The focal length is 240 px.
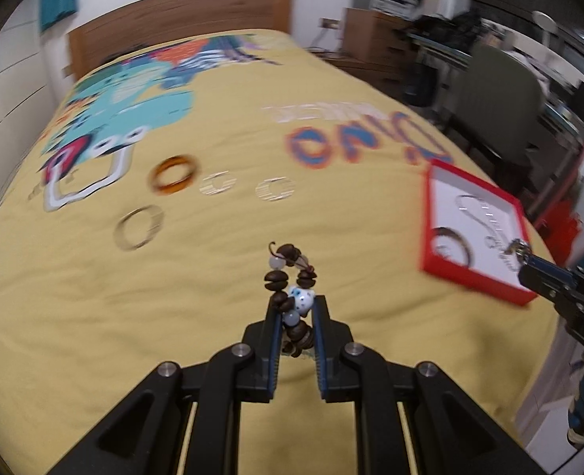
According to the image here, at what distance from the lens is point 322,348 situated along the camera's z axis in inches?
3.04

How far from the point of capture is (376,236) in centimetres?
28.9

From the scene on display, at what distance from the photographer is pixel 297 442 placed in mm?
155

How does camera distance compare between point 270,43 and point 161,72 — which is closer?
point 161,72

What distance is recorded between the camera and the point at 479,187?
335mm

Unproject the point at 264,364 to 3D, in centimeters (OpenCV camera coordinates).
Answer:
(-0.9, 4.0, 6.9)

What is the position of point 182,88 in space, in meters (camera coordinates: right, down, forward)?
(-0.346, -0.464, 0.601)

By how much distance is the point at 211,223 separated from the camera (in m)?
0.29

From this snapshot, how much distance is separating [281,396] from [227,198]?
244mm

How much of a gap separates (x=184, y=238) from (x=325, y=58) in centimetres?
159.3

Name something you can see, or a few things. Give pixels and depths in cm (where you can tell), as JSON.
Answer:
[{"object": "amber bangle", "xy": [174, 171]}, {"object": "red box", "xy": [427, 227], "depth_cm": 28.2}, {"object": "thin metal bangle", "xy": [138, 232]}]

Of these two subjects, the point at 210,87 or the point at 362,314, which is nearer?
the point at 362,314

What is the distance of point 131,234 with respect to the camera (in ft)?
0.90

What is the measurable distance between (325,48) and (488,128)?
1.42 meters

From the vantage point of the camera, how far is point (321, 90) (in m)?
0.59

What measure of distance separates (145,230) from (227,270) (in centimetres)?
13.5

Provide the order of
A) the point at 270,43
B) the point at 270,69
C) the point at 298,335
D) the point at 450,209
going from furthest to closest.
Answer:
1. the point at 270,43
2. the point at 270,69
3. the point at 450,209
4. the point at 298,335

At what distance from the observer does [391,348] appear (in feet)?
0.69
